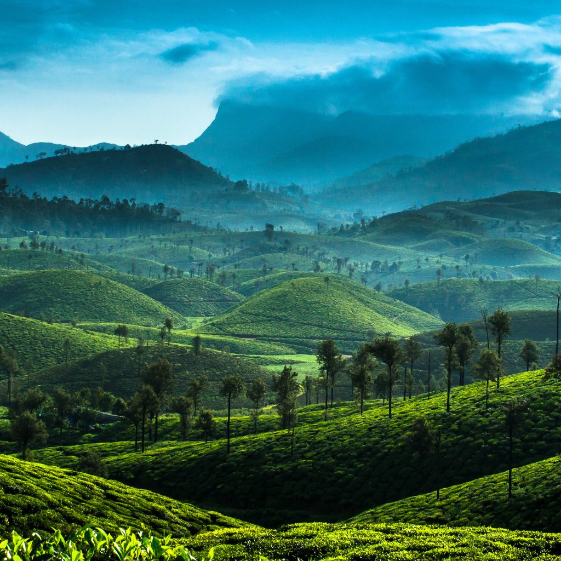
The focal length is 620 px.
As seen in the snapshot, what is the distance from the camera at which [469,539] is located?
50062 mm

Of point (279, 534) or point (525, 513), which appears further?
point (525, 513)

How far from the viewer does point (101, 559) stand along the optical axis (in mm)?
20219

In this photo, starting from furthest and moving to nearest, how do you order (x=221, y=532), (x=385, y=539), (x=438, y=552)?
1. (x=221, y=532)
2. (x=385, y=539)
3. (x=438, y=552)

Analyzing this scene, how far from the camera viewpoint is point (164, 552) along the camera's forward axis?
19438mm

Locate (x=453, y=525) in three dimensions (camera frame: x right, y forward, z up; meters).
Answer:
(21.66, 77.94, -30.73)

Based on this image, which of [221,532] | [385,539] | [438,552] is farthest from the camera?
[221,532]

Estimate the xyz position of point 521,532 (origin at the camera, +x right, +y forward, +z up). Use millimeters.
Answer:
(21490, 55500, -22517)

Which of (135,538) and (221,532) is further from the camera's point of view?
(221,532)

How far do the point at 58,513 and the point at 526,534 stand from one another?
148 feet

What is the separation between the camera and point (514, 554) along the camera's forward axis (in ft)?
135

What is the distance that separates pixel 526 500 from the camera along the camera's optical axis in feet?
259

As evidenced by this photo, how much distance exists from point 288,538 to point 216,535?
11.1 m

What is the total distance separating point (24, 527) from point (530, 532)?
1820 inches

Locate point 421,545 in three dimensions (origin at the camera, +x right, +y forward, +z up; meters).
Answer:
(10.65, 47.12, -20.12)

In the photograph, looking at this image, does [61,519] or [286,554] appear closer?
[286,554]

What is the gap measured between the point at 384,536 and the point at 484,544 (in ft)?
36.2

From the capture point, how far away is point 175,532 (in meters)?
71.0

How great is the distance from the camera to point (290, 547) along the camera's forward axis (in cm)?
4947

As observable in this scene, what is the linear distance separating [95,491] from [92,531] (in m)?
63.5

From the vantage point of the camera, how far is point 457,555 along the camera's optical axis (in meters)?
42.4

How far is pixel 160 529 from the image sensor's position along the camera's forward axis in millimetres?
70438

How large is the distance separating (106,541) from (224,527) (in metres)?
64.5
